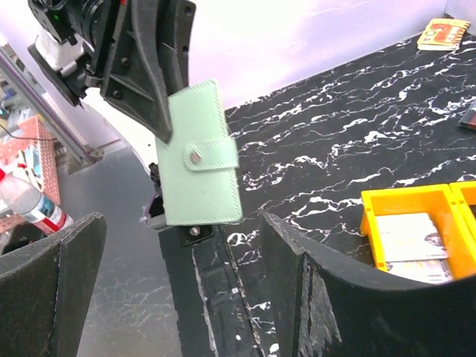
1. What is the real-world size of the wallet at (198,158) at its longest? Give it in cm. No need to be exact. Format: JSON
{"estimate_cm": 11}
